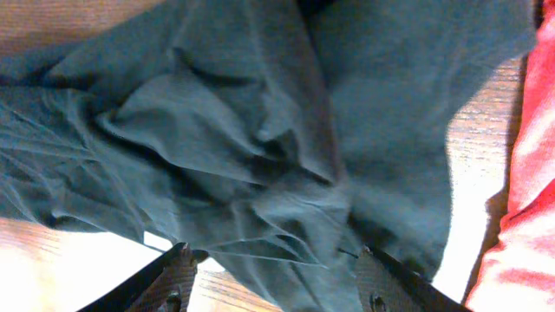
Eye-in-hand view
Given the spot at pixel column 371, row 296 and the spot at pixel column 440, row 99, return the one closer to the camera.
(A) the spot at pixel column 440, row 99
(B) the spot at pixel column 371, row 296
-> B
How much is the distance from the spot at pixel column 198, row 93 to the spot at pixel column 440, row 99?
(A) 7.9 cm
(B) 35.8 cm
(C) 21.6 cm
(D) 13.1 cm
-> D
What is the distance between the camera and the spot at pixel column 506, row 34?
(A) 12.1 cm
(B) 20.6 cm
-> A
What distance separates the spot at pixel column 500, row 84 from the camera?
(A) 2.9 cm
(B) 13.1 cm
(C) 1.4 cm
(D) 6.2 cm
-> B
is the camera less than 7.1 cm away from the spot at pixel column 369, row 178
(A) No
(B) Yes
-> A
